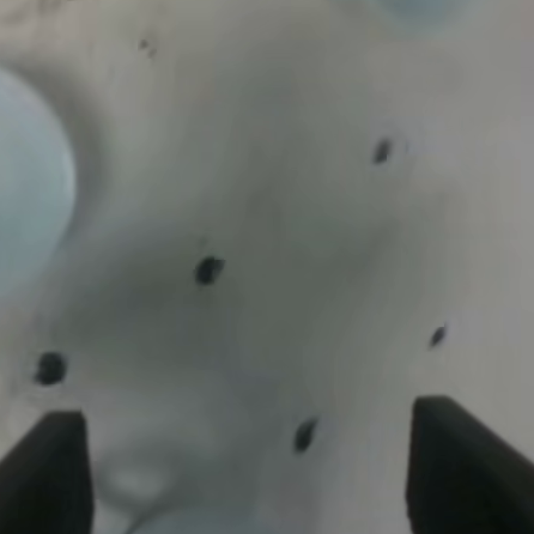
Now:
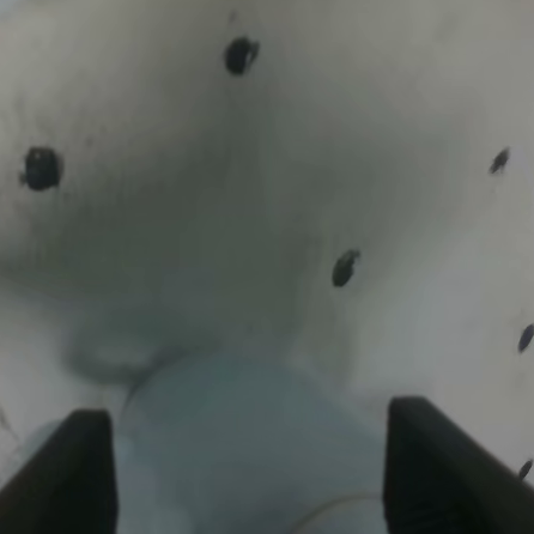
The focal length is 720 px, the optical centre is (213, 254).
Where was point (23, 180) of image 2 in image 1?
[36, 378]
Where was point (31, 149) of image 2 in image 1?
[43, 354]
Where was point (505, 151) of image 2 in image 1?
[443, 327]
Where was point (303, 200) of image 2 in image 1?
[266, 378]
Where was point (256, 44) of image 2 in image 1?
[221, 261]
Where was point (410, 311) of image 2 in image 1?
[369, 469]
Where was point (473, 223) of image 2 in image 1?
[419, 389]
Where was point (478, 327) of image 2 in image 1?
hidden
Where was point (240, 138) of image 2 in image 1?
[209, 333]
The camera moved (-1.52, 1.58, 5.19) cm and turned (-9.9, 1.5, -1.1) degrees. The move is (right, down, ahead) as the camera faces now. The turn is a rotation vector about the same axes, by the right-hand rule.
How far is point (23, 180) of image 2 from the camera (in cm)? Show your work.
Same point in image 1: (36, 378)
Lens distortion: small
With the camera's turn undone = (36, 378) rotated by (9.9, -1.5, 1.1) degrees = (17, 249)
Parallax in y = 249 - 180 = 69 px
Pixels from centre = 249 - 254 = -5 px
Depth = (focal length × move down - pixels from centre × move ahead) / parallax = (720 × 1.58 - (-5) × 5.19) / 69 = (1137.6 - (-25.95)) / 69 = 1163.55 / 69 = 16.9 cm
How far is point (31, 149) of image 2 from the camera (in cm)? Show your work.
Same point in image 1: (43, 354)
Lens distortion: small
With the camera's turn undone = (43, 354) rotated by (9.9, -1.5, 1.1) degrees = (24, 226)
Parallax in y = 226 - 149 = 77 px
Pixels from centre = 226 - 254 = -28 px
Depth = (focal length × move down - pixels from centre × move ahead) / parallax = (720 × 1.58 - (-28) × 5.19) / 77 = (1137.6 - (-145.32)) / 77 = 1282.92 / 77 = 16.7 cm
